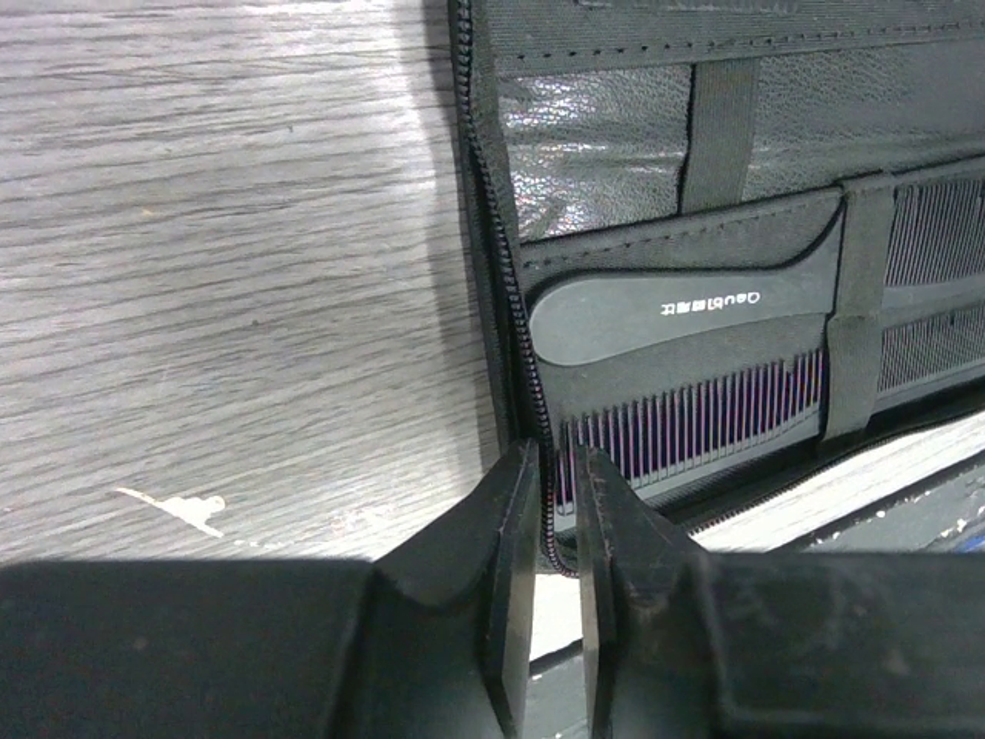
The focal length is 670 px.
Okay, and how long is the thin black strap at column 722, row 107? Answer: Maybe 3.2 cm.
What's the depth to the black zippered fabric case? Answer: Around 16.9 cm.
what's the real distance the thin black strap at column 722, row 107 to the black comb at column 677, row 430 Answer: Approximately 8.1 cm.
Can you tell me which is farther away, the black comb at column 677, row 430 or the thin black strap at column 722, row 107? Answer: The black comb lies farther out.
